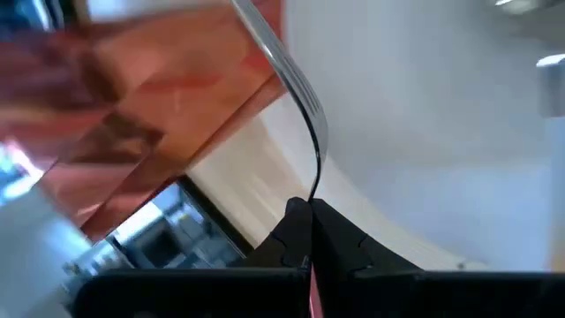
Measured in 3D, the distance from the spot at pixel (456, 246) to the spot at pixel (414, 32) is 14.6 cm.
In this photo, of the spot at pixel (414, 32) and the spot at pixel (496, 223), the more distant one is the spot at pixel (496, 223).
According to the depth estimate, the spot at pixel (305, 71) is 20.0 cm from the camera.
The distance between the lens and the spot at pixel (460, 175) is 16.5 cm.
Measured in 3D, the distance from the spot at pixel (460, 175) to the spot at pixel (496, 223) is 3.6 cm.
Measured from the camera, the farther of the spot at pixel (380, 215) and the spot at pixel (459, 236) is the spot at pixel (380, 215).
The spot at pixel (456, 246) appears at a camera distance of 19.7 cm.
